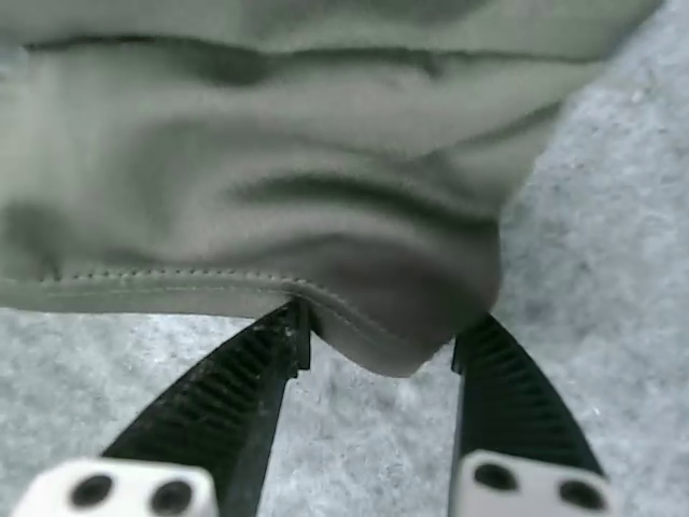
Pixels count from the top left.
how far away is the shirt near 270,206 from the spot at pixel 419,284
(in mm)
37

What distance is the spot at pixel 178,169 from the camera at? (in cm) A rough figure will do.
10

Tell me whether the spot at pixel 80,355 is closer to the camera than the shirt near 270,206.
no

